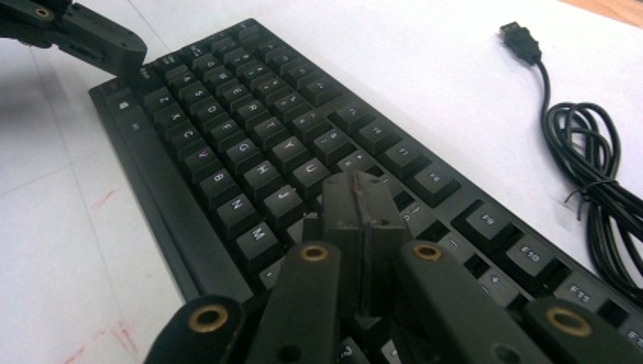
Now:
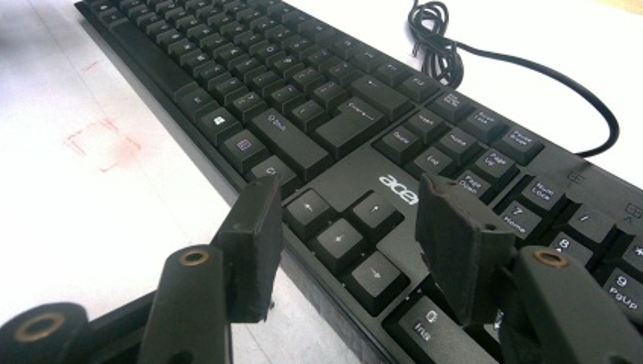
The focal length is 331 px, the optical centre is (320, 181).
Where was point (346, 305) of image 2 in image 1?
out of view
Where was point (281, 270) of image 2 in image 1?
out of view
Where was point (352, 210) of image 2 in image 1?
out of view
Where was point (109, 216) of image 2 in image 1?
out of view
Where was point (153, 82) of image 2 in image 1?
[189, 275]
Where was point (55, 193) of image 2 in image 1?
out of view
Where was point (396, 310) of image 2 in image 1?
out of view
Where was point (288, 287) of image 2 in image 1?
out of view
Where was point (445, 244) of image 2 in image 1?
on the gripper
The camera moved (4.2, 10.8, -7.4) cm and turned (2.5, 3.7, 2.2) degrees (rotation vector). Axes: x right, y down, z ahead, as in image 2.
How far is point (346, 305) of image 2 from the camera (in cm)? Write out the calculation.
Same point in image 1: out of view, so can't triangulate
Depth ≈ 11.5 cm
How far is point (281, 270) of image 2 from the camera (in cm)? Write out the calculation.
Same point in image 1: out of view, so can't triangulate
Depth ≈ 13.9 cm
